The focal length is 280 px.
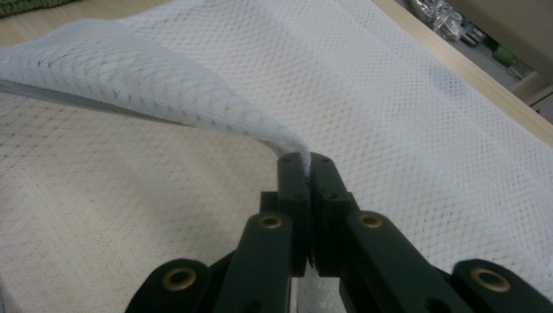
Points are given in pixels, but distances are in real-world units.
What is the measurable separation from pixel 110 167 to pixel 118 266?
0.057 metres

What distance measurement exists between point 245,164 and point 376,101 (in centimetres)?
15.1

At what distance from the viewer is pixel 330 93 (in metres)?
0.243

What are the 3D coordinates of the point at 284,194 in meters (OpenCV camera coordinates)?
(0.003, 0.011, 0.080)

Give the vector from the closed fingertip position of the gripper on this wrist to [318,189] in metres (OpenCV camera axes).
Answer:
(0.004, 0.003, -0.029)

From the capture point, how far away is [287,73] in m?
0.240

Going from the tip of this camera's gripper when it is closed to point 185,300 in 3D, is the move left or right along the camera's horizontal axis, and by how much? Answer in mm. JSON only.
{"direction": "left", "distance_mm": 25}

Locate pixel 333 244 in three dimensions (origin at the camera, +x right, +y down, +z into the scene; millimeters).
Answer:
(16, 24, 78)

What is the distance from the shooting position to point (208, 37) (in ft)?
0.778

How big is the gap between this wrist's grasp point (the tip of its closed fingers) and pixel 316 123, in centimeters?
12.0

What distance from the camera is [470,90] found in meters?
0.330

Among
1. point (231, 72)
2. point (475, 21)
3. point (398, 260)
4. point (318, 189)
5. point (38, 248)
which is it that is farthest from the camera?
point (475, 21)

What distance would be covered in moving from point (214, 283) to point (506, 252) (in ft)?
0.859

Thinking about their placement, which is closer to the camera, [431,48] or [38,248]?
[38,248]

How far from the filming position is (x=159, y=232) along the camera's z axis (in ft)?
0.514

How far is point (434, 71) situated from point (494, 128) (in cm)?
9.0

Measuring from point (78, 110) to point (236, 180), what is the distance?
0.105 metres

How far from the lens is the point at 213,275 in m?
0.059

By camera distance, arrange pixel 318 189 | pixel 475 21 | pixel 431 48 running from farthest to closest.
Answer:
pixel 475 21
pixel 431 48
pixel 318 189

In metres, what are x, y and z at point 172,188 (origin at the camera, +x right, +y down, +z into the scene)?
(-0.062, 0.019, 0.170)

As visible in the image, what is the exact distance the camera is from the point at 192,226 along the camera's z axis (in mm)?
163

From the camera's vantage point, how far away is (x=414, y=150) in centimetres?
23.9

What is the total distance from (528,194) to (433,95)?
5.11 inches

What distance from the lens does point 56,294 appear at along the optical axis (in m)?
0.132

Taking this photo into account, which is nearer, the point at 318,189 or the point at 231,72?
the point at 318,189

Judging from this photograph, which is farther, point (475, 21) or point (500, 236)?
point (475, 21)

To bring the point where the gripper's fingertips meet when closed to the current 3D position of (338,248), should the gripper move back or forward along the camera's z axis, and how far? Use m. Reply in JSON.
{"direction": "back", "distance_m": 0.035}
